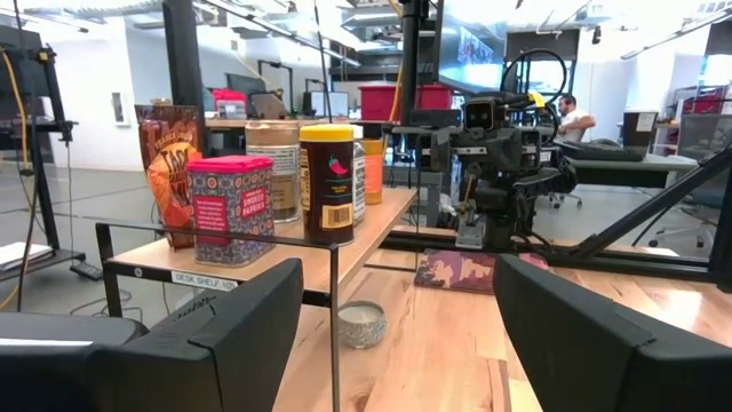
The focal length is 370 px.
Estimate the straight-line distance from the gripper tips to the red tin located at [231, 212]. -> 0.205 meters.
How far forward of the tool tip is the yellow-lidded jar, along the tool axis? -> 0.217 meters.
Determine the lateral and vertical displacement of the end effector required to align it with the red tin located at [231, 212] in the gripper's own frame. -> 0.114 meters left, 0.042 meters down.
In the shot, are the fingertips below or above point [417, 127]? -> Below.
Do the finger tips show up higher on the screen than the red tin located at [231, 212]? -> No.
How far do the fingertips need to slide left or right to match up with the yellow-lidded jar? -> 0.046 meters left.
